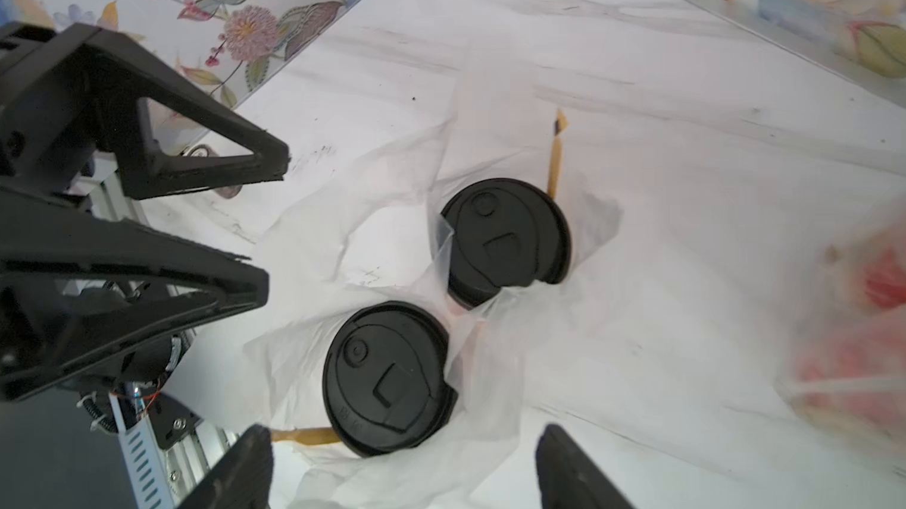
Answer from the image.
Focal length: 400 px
Does the black lid at column 389, row 395 stretch wider than 9.8 cm?
(a) Yes
(b) No
-> b
what is distance of the black lid at column 389, row 395 to the camera
(a) 15.1 cm
(b) 22.7 cm
(c) 34.3 cm
(d) 51.9 cm
-> b
